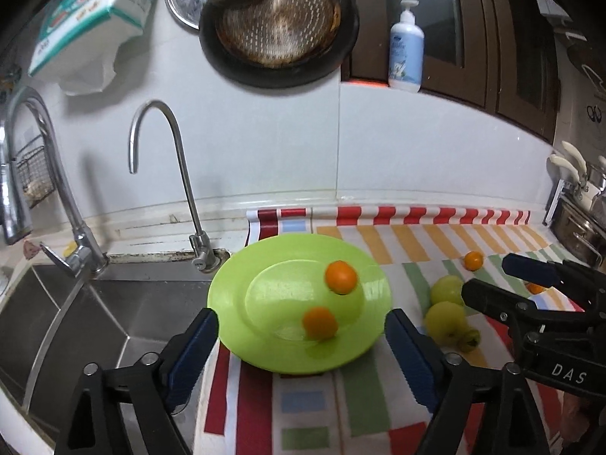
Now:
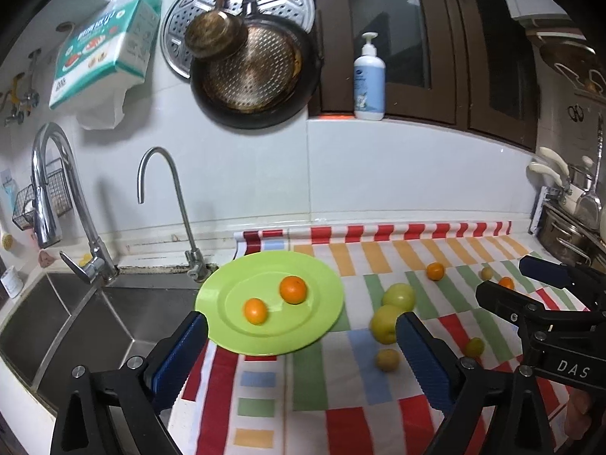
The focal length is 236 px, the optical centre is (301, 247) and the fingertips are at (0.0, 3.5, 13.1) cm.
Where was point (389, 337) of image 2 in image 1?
[450, 339]
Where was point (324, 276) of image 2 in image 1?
[361, 265]
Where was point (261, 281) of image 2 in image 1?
[285, 271]
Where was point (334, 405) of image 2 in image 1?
[396, 423]
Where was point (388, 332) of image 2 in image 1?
[448, 334]
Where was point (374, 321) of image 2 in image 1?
[429, 320]
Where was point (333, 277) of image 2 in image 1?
[372, 266]
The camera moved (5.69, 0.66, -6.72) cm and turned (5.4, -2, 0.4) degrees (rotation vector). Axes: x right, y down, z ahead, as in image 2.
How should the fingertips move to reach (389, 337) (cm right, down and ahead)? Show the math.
Same point in image 1: (450, 339)
Lens distortion: too large to triangulate
Depth by eye ≈ 25.1 cm
Right of the camera ≈ 10.5 cm
Down from the camera ≈ 10.7 cm
From the fingertips = (right, down, depth) - fingertips = (10.5, 10.7, 25.1) - (0.0, 3.5, 13.1) = (10.5, 7.2, 12.0) cm
Between the fingers? no
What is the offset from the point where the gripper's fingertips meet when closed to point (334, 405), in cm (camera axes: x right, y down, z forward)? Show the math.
Same point in image 1: (396, 423)
Lens distortion: too large to triangulate
Depth by eye ≈ 20.4 cm
Right of the camera ≈ 3.4 cm
Down from the camera ≈ 16.4 cm
From the fingertips = (right, down, depth) - fingertips = (3.4, 16.4, 20.4) - (0.0, 3.5, 13.1) = (3.4, 12.9, 7.3) cm
Between the fingers? no
